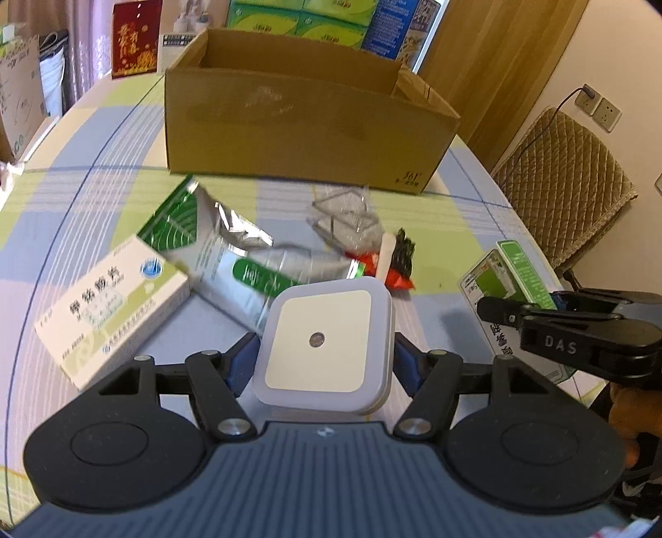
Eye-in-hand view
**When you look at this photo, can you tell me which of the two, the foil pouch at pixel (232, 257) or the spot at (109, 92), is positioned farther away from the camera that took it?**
The spot at (109, 92)

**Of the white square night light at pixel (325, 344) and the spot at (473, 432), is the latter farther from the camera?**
No

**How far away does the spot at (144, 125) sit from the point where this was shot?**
~34.1 centimetres

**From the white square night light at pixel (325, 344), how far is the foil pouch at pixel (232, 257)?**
~11.5 centimetres

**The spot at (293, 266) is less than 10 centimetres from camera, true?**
No

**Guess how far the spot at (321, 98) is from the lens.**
~27.1 centimetres

